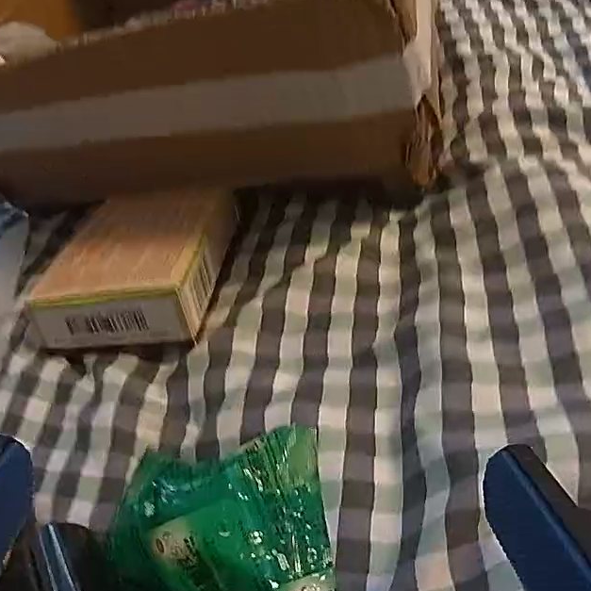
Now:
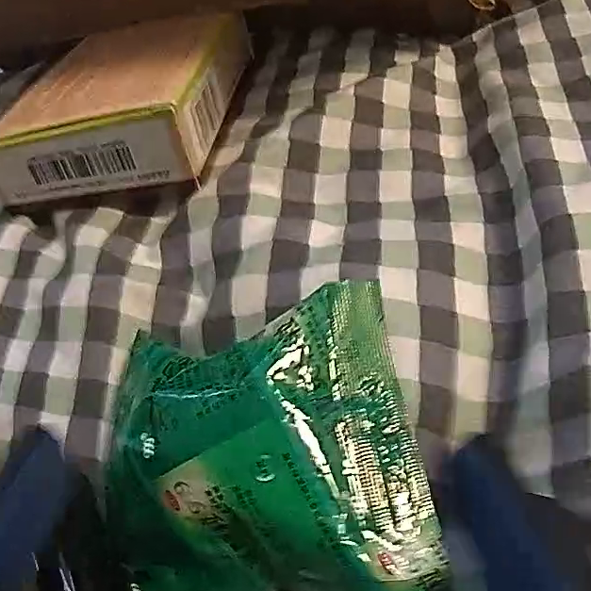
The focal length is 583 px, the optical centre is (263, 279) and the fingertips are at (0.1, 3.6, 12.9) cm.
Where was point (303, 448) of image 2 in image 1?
[252, 517]
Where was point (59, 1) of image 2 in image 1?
[83, 172]
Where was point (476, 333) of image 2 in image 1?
[387, 444]
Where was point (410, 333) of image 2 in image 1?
[338, 448]
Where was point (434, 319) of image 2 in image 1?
[357, 439]
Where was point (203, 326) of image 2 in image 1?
[196, 447]
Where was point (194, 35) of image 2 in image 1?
[193, 218]
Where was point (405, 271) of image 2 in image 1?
[339, 408]
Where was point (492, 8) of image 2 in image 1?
[433, 182]
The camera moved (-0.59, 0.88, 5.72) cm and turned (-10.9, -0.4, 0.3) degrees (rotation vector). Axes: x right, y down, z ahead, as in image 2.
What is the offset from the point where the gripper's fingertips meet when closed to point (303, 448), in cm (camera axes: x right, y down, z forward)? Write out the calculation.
Same point in image 1: (252, 517)
Lens distortion: too large to triangulate
Depth by eye ≈ 9.5 cm
Right of the camera = (x - centre x) · depth / focal length = (303 - 263) · 9.5 / 583 = 0.7 cm
Down from the camera = (y - centre y) · depth / focal length = (448 - 279) · 9.5 / 583 = 2.8 cm
Offset = (right, down, depth) - fingertips = (0.7, 2.8, 9.5) - (0.1, 3.6, 12.9) = (0.6, -0.8, -3.4) cm
Is that point where the fingertips would close? maybe
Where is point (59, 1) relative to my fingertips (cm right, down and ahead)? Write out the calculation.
Same point in image 1: (83, 172)
Lens distortion: too large to triangulate
Depth by eye ≈ 21.1 cm
Right of the camera ≈ -8.4 cm
Down from the camera ≈ -11.5 cm
Offset = (right, down, depth) - fingertips = (-8.4, -11.5, 21.1) - (0.1, 3.6, 12.9) = (-8.5, -15.1, 8.2) cm
Is that point where the fingertips would close? no
